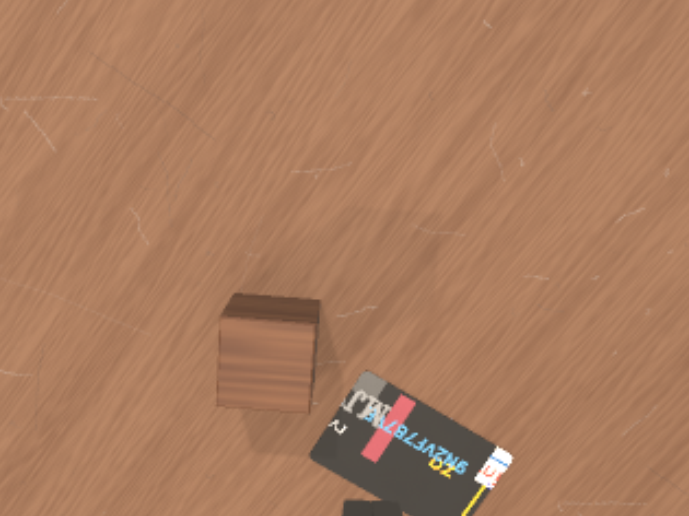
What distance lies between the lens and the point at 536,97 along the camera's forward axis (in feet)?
1.127

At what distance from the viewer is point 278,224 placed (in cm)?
35.6

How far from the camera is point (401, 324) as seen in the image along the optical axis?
366 millimetres

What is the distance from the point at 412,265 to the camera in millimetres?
360

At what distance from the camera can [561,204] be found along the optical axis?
1.158 ft

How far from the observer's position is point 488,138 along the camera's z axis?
34.7 cm
